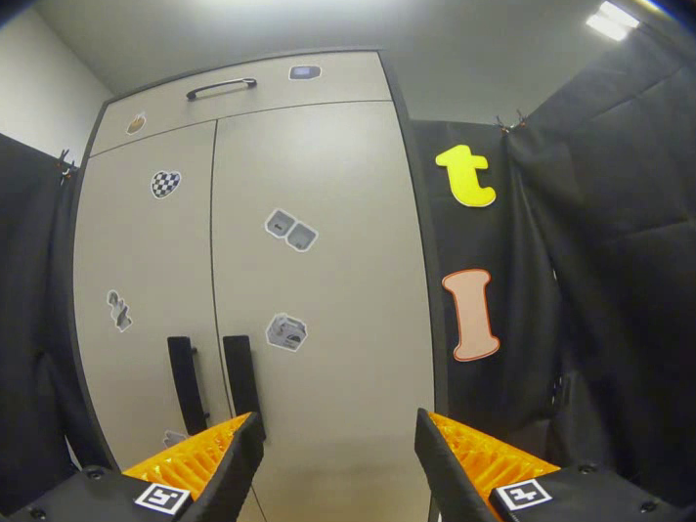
Quick one: depth of the surface at (201,234)? Use millimeters. Leave out the unit.
359
what depth is the surface at (572,212) at
Use millimeters. Leave out the unit.
759
Quick check: how far is the surface at (201,234) from the surface at (313,197)? Use millimeters. Leave out the unit.
147
The surface at (331,518) from the surface at (284,396), distance? Use millimeters. Leave out the unit.
236
depth of the surface at (179,169)
Use millimeters. Leave out the unit.
376
